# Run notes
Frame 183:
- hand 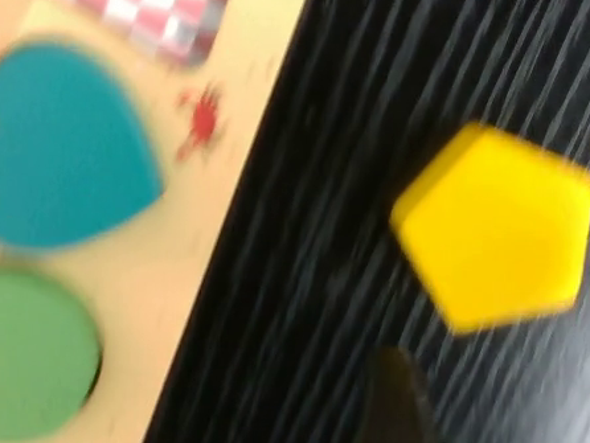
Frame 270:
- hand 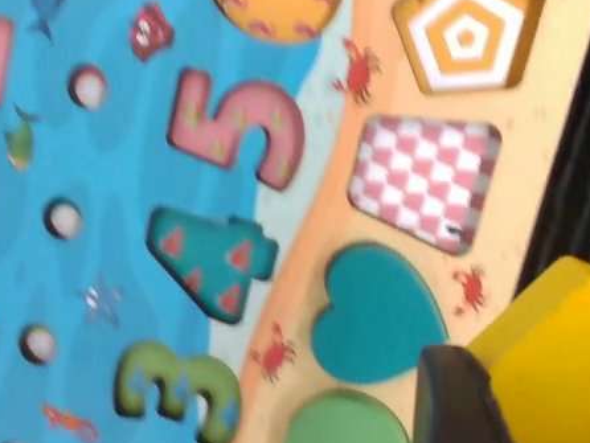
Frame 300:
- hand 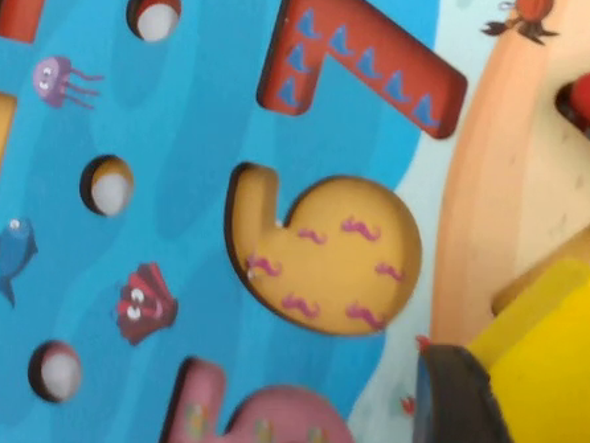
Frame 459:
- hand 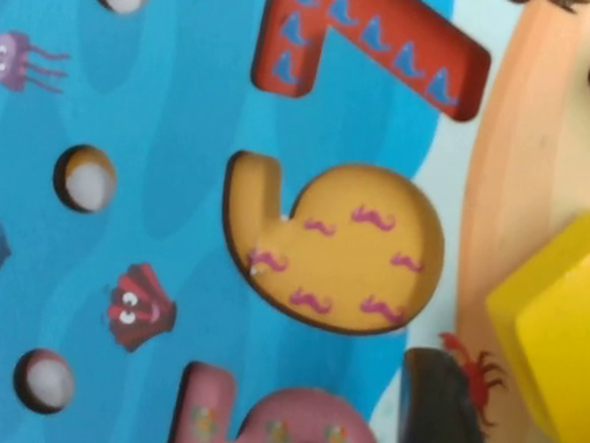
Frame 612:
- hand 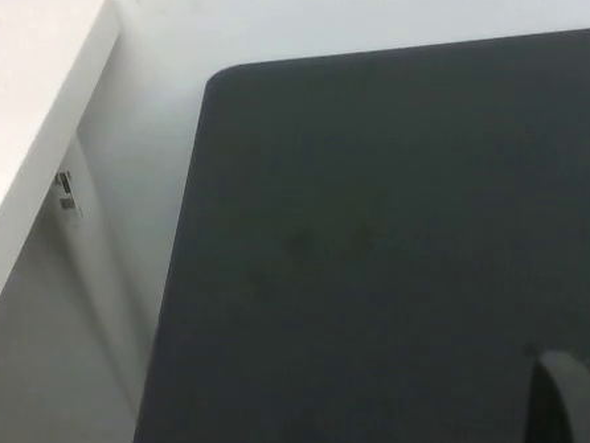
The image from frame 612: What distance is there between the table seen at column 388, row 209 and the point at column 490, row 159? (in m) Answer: The point at column 490, row 159 lies at a distance from the table seen at column 388, row 209 of about 0.083m.
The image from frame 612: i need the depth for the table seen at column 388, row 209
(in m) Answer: The depth of the table seen at column 388, row 209 is 0.507m.
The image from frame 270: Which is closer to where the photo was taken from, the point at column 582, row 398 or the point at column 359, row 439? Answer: Looking at the point at column 582, row 398 and the point at column 359, row 439, the camera sits closer to the point at column 582, row 398.
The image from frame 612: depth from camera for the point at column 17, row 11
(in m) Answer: The point at column 17, row 11 sits 0.684m from the camera.
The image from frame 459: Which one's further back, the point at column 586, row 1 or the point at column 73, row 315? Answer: When the point at column 586, row 1 and the point at column 73, row 315 are compared by camera distance, the farther is the point at column 73, row 315.
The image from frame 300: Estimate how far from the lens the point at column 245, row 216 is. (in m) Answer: The point at column 245, row 216 lies at roughly 0.168m from the camera.
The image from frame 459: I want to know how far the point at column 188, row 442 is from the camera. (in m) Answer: By my estimate, the point at column 188, row 442 is 0.139m from the camera.
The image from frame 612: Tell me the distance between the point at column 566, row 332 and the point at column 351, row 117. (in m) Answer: The point at column 566, row 332 and the point at column 351, row 117 are 0.245m apart.
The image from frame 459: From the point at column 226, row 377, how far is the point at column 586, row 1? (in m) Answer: As the crow flies, the point at column 226, row 377 to the point at column 586, row 1 is 0.082m.
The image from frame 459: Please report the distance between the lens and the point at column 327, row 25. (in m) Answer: The distance between the lens and the point at column 327, row 25 is 0.129m.
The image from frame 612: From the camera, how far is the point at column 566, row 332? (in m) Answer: The point at column 566, row 332 appears at a camera distance of 0.414m.
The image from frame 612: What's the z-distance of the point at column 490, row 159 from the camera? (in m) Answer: In camera coordinates, the point at column 490, row 159 has a depth of 0.535m.
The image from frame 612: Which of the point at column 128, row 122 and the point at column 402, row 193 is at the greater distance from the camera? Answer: Depth comparison of the point at column 128, row 122 and the point at column 402, row 193: the farther is the point at column 128, row 122.
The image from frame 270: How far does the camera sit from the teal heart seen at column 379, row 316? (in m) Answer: The teal heart seen at column 379, row 316 is at a depth of 0.217m.
